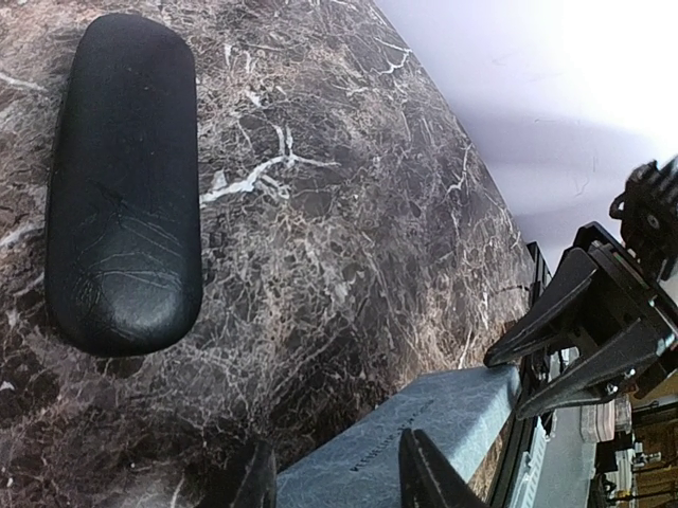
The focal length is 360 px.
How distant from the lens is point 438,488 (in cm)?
6.2

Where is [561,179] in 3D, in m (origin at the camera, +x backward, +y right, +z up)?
(-0.542, 0.408, 0.134)

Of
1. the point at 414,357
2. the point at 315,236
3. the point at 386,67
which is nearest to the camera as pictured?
the point at 315,236

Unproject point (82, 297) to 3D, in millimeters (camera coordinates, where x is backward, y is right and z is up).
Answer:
(-94, -77, -13)

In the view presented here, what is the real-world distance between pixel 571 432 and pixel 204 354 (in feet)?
2.119

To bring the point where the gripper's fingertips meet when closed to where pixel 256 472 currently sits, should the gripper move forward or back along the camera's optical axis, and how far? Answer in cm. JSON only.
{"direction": "back", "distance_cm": 2.2}

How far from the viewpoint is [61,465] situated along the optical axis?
9.1 cm

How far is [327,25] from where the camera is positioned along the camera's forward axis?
33.3 centimetres

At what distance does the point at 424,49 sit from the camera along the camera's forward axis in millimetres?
542

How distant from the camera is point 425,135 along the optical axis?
393 millimetres

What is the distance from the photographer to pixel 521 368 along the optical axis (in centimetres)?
39.0

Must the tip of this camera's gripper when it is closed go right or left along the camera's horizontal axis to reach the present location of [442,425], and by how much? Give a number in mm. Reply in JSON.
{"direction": "right", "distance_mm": 42}

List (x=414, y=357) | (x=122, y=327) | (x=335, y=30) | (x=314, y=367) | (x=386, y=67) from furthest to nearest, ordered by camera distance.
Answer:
(x=386, y=67), (x=335, y=30), (x=414, y=357), (x=314, y=367), (x=122, y=327)

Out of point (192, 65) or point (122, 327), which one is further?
point (192, 65)

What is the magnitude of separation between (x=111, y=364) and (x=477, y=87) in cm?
62.5

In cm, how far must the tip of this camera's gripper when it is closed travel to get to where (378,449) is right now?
4.0

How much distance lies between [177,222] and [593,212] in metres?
0.679

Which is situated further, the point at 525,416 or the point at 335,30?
the point at 335,30

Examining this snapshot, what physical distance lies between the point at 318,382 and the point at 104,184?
0.459ft

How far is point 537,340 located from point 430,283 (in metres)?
0.125

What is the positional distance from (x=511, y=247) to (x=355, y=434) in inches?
17.21

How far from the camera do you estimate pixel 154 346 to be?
4.44 inches

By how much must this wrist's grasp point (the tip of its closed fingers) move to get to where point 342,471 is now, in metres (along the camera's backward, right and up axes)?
(-0.020, 0.002, -0.022)

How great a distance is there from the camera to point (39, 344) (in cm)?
10.2

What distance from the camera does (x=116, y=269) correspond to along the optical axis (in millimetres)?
103

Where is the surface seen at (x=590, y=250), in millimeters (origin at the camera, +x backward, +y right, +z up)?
(-173, 151, 3)

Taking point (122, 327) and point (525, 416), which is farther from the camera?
point (525, 416)
